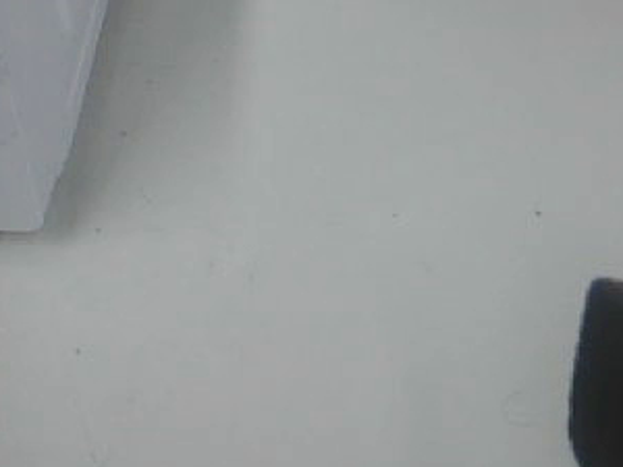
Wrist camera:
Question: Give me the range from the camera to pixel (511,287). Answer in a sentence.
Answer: I'd estimate 46.4 centimeters.

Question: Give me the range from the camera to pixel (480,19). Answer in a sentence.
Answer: I'd estimate 57.2 centimeters.

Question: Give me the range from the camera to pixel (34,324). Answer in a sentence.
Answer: I'd estimate 44.4 centimeters.

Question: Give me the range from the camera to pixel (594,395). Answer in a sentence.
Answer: I'd estimate 11.9 centimeters.

